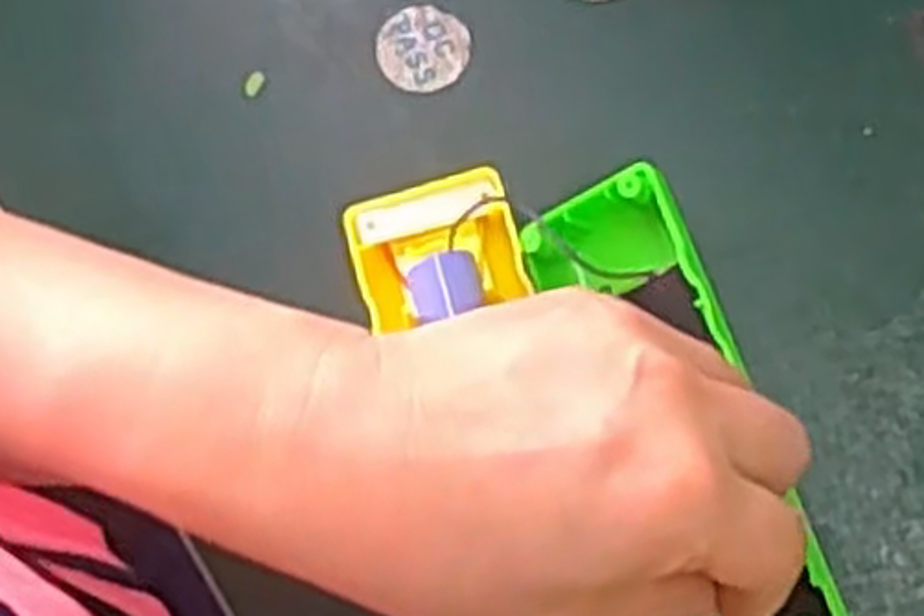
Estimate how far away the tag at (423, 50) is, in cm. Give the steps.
Endpoints: (373, 50), (472, 50)
Physical size ≈ 2.8 cm
Size in pixels = 472 - 373 = 99 px
Focal length ≈ 1330 px
Depth = focal length × physical size / size in pixels = 1330 × 2.8 / 99 = 37.6 cm
